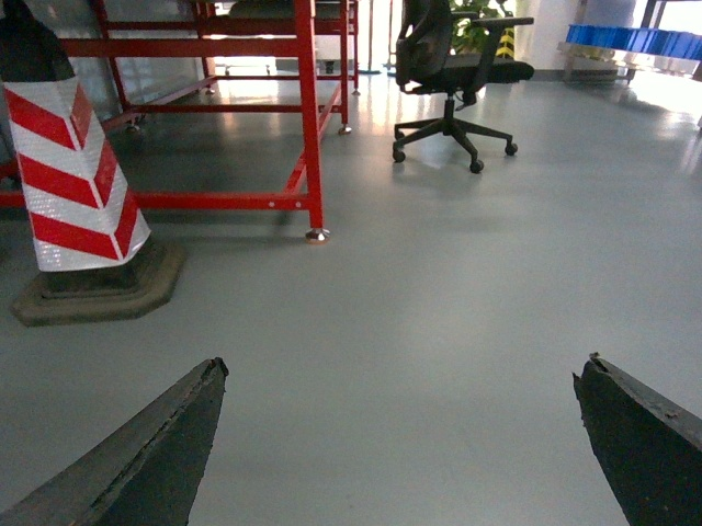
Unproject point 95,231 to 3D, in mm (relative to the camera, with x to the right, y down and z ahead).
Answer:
(-615, -97, 1031)

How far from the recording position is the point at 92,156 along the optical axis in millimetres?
999

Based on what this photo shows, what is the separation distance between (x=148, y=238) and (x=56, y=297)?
0.266 meters

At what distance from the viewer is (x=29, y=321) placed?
1.030 metres

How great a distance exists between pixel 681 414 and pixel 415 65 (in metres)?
2.040

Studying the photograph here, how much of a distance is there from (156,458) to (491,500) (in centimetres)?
73.3

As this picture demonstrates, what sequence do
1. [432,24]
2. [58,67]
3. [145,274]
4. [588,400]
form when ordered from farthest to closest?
[432,24], [145,274], [58,67], [588,400]

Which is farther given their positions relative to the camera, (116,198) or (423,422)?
(116,198)

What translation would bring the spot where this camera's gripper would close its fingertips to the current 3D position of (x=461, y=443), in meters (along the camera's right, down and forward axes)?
(0.174, 0.278, 0.669)

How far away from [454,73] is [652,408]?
1.991 meters

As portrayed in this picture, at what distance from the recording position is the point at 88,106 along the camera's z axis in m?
1.010

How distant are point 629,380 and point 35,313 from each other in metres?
1.249

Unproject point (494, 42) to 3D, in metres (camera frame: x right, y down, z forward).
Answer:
(0.549, -0.928, 1.750)

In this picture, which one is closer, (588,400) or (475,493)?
(588,400)

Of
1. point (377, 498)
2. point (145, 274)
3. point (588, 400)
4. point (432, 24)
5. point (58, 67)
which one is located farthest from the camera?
point (432, 24)

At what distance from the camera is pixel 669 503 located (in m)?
0.073

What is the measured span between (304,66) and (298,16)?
0.110 m

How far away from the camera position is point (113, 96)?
246.9 cm

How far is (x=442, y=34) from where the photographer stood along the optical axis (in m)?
1.768

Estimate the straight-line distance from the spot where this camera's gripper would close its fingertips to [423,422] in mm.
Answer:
758

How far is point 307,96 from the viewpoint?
115.4cm

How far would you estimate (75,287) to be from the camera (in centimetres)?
107.8

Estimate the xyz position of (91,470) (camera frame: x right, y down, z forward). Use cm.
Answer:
(-4.2, 3.1, 6.9)

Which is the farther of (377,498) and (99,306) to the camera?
(99,306)

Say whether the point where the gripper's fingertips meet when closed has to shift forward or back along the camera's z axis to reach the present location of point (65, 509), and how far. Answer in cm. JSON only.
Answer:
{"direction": "back", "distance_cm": 3.9}

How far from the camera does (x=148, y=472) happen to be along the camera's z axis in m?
0.074

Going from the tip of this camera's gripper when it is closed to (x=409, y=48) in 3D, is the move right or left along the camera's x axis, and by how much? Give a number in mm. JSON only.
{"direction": "right", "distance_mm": 217}
